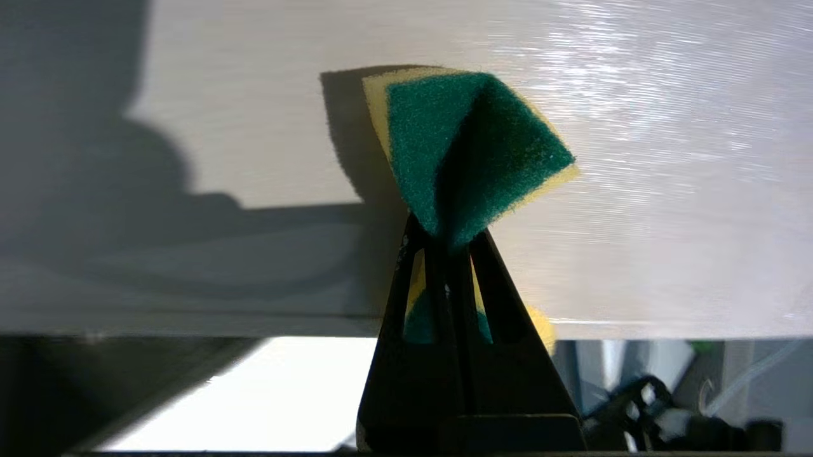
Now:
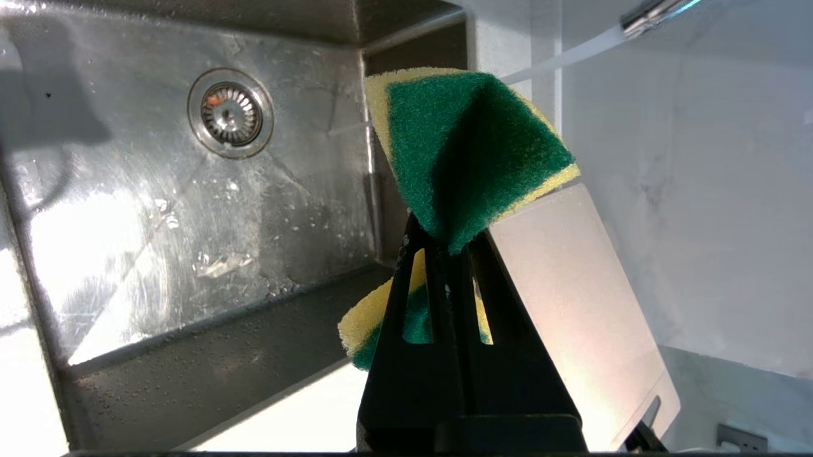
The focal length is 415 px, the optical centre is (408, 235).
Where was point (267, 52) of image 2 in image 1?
out of view
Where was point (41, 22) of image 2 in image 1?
out of view
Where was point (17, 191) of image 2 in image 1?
out of view
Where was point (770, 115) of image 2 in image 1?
out of view
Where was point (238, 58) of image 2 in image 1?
out of view
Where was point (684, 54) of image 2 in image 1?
out of view
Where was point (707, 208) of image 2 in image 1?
out of view
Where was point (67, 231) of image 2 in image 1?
out of view
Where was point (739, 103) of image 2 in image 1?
out of view
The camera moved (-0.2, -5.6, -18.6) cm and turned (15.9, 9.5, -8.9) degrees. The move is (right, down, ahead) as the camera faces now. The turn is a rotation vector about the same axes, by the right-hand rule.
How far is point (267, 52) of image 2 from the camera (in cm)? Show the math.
Same point in image 1: out of view, so can't triangulate
Estimated depth ~ 55.0 cm
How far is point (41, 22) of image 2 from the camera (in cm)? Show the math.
Same point in image 1: out of view, so can't triangulate
Estimated depth ~ 39.4 cm
